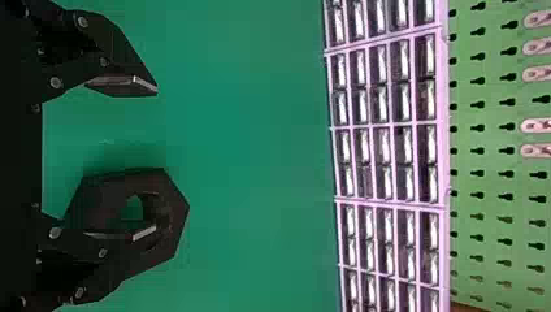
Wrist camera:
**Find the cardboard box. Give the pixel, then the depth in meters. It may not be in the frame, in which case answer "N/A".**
N/A

**How far into the scene is the point at (425, 278), counting from the camera (meters)? Reply in plain English.**
The camera sees the point at (425, 278) at a depth of 0.560 m.

**Where in the image do you see a black hexagonal nut, and how far from the camera (in meters)? It may not be in the frame, in which case answer "N/A".**
(170, 211), 0.260 m

